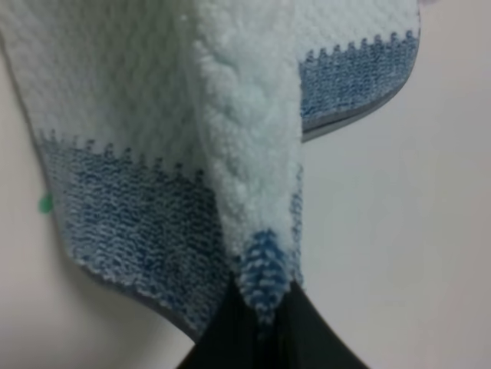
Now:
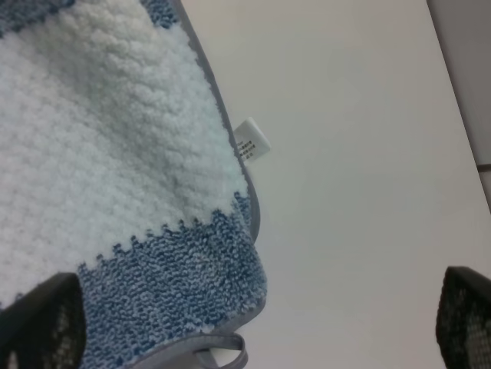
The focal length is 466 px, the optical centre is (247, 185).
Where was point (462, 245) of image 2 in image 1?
out of view
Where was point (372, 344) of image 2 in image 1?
[465, 209]
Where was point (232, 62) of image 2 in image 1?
out of view
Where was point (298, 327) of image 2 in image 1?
[413, 172]
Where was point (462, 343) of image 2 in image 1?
on the gripper
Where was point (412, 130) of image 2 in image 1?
out of view
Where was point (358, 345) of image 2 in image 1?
[454, 205]
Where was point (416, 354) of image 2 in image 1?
out of view
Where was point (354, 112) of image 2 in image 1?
out of view
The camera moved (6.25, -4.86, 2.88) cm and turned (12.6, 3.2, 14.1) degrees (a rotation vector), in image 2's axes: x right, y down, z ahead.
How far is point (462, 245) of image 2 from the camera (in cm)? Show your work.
Same point in image 1: out of view, so can't triangulate
Estimated depth: about 35.8 cm
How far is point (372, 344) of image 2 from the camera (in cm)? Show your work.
Same point in image 1: (465, 209)
Lens distortion: small
Corrected for the turn = (465, 209) rotated by (-12.6, -3.2, -14.1) degrees = (451, 260)
Parallax in y = 260 - 344 = -84 px
Pixels from centre = 260 - 185 = 75 px
Depth = (focal length * move down - pixels from centre * move ahead) / parallax = (466 * (-4.86) - 75 * 2.88) / (-84) = (-2264.76 - 216) / (-84) = -2480.76 / (-84) = 29.5 cm
